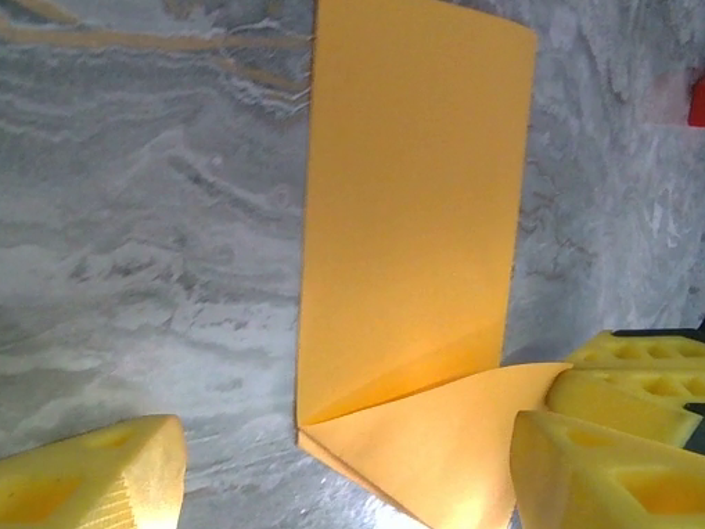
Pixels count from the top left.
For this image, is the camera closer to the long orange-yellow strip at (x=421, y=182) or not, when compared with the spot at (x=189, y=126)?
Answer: no
